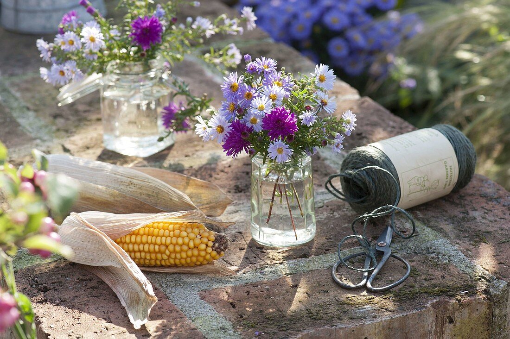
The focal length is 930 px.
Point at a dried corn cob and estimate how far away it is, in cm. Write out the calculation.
Location: (173, 244)
Edge pixels: (117, 243), (228, 243)
Apparent size = 228 - 117 = 111 px
True size ≈ 10.8 cm
Distance = focal length · true size / apparent size = 930 · 10.8 / 111 = 90.5 cm
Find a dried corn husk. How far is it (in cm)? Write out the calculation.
Location: (136, 188)
Edge pixels: (47, 170), (229, 203)
Apparent size = √((229 - 47)² + (203 - 170)²) = 185 px
True size ≈ 19.5 cm
Distance = focal length · true size / apparent size = 930 · 19.5 / 185 = 98.0 cm
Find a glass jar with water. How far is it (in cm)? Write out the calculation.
Location: (130, 105)
Edge pixels: (106, 72), (162, 149)
Apparent size = √((162 - 106)² + (149 - 72)²) = 95 px
True size ≈ 11.5 cm
Distance = focal length · true size / apparent size = 930 · 11.5 / 95 = 112.6 cm
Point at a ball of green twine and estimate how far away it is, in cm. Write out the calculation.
Location: (383, 183)
Edge pixels: (342, 186), (474, 150)
Apparent size = √((474 - 342)² + (186 - 150)²) = 137 px
True size ≈ 14.5 cm
Distance = focal length · true size / apparent size = 930 · 14.5 / 137 = 98.4 cm
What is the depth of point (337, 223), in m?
1.00
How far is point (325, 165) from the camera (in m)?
1.11
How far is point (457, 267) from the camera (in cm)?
91.6
